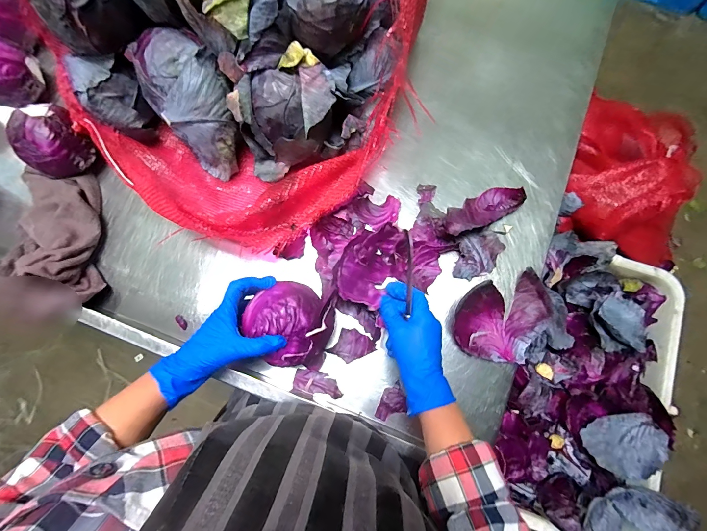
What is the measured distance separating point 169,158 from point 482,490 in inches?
25.68

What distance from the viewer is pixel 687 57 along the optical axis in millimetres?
1326

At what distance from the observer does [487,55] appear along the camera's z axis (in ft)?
1.879

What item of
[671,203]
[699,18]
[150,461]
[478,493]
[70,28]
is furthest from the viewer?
[699,18]

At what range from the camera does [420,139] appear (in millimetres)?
554

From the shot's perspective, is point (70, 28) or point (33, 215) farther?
point (33, 215)

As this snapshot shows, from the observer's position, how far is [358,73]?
472 millimetres

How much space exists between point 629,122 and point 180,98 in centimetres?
112.9

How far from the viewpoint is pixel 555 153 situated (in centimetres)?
52.8

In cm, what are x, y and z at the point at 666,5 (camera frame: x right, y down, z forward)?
(139.9, -116.2, 139.4)

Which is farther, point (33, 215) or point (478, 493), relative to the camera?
point (33, 215)

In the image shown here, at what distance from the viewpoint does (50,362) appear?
1210 mm

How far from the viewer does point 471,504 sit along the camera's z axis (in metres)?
0.301

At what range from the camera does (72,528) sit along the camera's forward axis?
17.6 cm

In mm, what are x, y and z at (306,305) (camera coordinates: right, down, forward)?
(-60, 51, 401)

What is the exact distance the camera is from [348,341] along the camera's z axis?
484 mm

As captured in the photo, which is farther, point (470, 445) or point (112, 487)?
point (470, 445)

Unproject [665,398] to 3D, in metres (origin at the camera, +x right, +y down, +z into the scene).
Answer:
(0.656, 0.280, 0.657)

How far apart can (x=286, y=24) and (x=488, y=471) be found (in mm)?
575

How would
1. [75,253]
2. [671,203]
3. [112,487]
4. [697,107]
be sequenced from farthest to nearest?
[697,107] → [671,203] → [75,253] → [112,487]

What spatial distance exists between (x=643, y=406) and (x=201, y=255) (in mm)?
906

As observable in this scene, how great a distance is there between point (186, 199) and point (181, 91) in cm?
16.5

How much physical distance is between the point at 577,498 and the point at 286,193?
2.705ft
